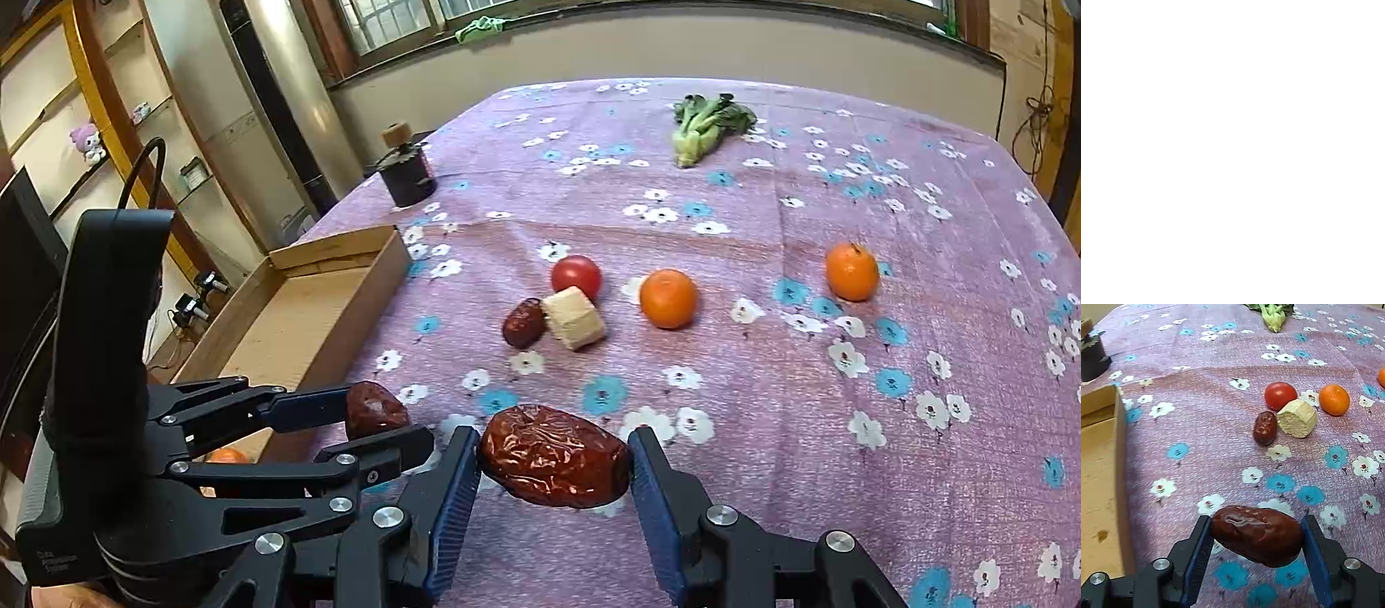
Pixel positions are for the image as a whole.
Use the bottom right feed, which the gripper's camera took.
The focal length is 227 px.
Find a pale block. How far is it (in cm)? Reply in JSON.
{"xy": [1297, 420], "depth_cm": 17.2}
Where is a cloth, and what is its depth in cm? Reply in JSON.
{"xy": [1200, 376], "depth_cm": 22.4}
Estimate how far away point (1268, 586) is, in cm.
12.4
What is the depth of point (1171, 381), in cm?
22.2
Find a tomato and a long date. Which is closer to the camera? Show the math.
Tomato: at (1279, 395), depth: about 18.7 cm
Long date: at (1257, 541), depth: about 9.2 cm
Depths: 9.2 < 18.7
Closer to the camera: long date
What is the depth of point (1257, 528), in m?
0.094
